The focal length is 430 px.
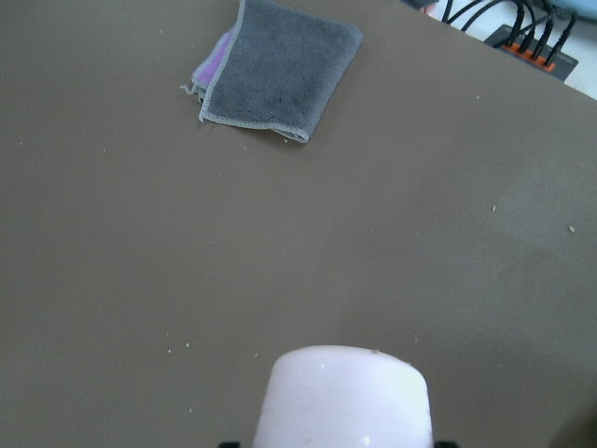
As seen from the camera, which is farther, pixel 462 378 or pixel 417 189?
pixel 417 189

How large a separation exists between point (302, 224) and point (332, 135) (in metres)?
0.08

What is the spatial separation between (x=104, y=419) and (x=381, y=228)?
0.26 meters

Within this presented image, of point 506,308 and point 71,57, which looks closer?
point 506,308

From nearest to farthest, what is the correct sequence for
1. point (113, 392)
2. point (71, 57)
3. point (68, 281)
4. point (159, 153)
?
point (113, 392) → point (68, 281) → point (159, 153) → point (71, 57)

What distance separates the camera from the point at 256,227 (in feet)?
1.17

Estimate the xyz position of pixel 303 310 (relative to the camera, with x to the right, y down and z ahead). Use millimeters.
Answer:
(3, 67, 331)

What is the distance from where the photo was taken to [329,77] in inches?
14.91

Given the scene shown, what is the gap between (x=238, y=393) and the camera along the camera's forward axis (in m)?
0.32

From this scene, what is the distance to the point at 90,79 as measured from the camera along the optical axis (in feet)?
1.41

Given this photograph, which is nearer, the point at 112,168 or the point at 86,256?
the point at 86,256

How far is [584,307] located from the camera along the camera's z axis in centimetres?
30.5

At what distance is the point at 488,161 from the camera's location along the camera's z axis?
34.8 centimetres

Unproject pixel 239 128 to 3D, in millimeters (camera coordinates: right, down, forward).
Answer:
(-54, -85, 388)

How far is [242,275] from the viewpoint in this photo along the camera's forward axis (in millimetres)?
346

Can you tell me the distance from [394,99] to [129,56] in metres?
0.27

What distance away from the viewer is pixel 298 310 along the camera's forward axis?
0.33 meters

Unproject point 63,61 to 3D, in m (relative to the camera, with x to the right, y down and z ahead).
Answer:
(-0.242, -0.166, 0.441)

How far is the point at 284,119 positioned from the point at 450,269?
0.598 feet

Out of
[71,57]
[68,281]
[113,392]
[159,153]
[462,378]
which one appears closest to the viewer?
[462,378]

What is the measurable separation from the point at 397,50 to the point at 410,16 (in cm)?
4.0

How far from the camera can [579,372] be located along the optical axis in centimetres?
29.3

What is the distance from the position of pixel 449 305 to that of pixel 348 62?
225 millimetres
